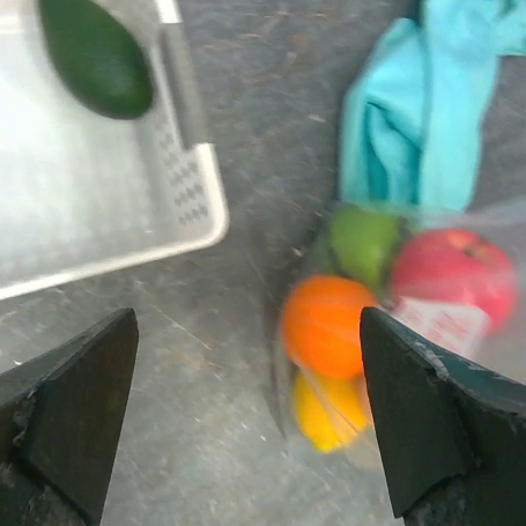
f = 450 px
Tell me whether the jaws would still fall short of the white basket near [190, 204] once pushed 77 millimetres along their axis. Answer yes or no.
Yes
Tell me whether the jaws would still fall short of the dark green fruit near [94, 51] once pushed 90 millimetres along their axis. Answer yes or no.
Yes
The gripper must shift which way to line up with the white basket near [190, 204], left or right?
Left
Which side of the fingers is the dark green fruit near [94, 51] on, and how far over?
0.100 metres left
